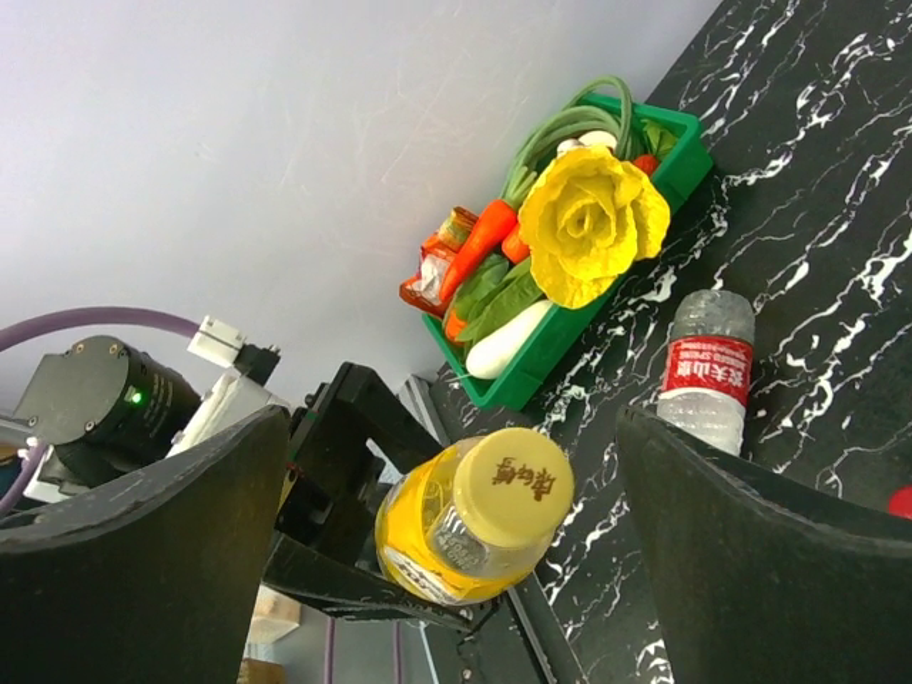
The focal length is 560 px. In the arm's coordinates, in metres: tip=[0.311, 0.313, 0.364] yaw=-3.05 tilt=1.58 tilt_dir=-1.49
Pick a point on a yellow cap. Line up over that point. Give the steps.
Yellow cap: pixel (515, 478)
Going straight down, the gripper lands at: (897, 637)
Error right in the image ≈ 0.006 m (as if seen from straight overhead; perspective puts the point's pixel left of the landing spot)
Error up in the image ≈ -0.014 m (as if seen from straight overhead; perspective puts the point's pixel above the landing spot)
Image right, in the arm's axes = (cos(yaw), sin(yaw)) = (cos(-3.05), sin(-3.05)) = (-0.996, -0.091)
Image up, in the arm's axes = (-sin(yaw), cos(yaw)) = (0.091, -0.996)
Move = error right · image right + error up · image up = 0.006 · (-0.996, -0.091) + (-0.014) · (0.091, -0.996) = (-0.007, 0.013) m
New position = tip + move = (0.311, 0.313) + (-0.007, 0.013) = (0.304, 0.326) m
Distance to move = √((-0.007)² + 0.013²) = 0.015 m
Already lined up (within 0.02 m)? 0.015 < 0.02, so yes
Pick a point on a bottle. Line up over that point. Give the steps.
Bottle: pixel (710, 352)
Going straight down, the gripper lands at: (897, 637)
Error right in the image ≈ -0.021 m
Error up in the image ≈ 0.196 m
Image right, in the arm's axes = (cos(yaw), sin(yaw)) = (cos(-3.05), sin(-3.05)) = (-0.996, -0.091)
Image up, in the arm's axes = (-sin(yaw), cos(yaw)) = (0.091, -0.996)
Move = error right · image right + error up · image up = -0.021 · (-0.996, -0.091) + 0.196 · (0.091, -0.996) = (0.039, -0.193) m
New position = tip + move = (0.311, 0.313) + (0.039, -0.193) = (0.350, 0.120) m
Distance to move = √(0.039² + (-0.193)²) = 0.197 m
Already lined up (within 0.02 m)? 0.197 ≥ 0.02, so no
